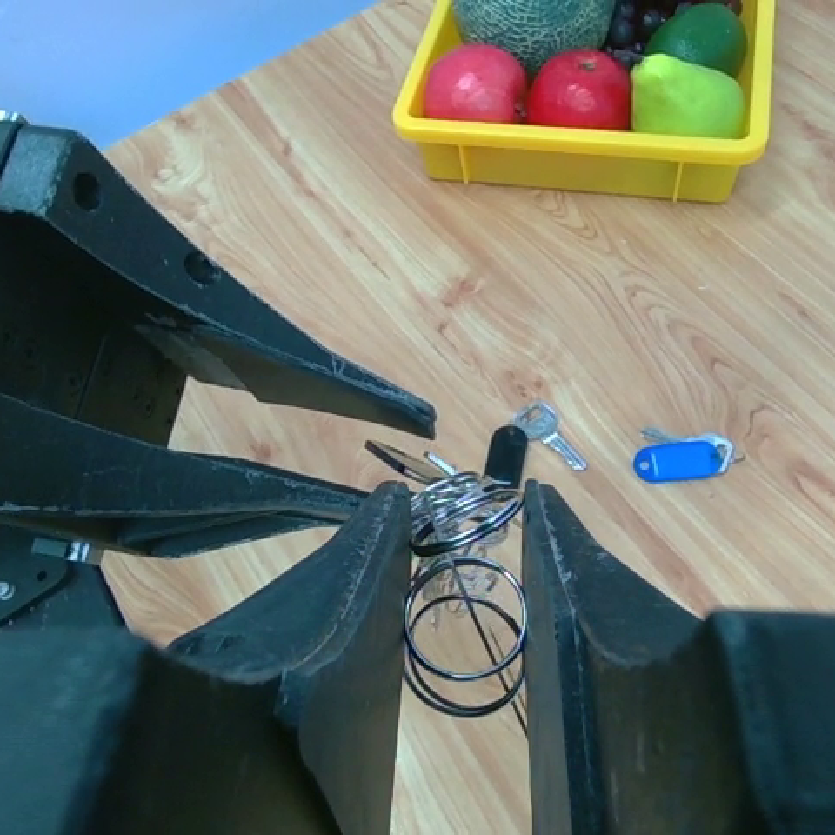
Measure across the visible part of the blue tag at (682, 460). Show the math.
True span ≈ 5.1 cm
Endpoints: (633, 465), (723, 456)
Span in pixels = √((723 - 633)² + (465 - 456)²) = 90 px
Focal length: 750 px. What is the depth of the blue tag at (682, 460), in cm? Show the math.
Distance from the camera = focal length × true span / span in pixels = 750 × 5.1 / 90 = 42.5 cm
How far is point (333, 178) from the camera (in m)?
0.58
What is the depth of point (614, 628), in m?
0.08
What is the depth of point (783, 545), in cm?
40.2
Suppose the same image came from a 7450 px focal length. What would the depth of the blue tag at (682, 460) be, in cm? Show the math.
Distance from the camera = focal length × true span / span in pixels = 7450 × 5.1 / 90 = 422.2 cm
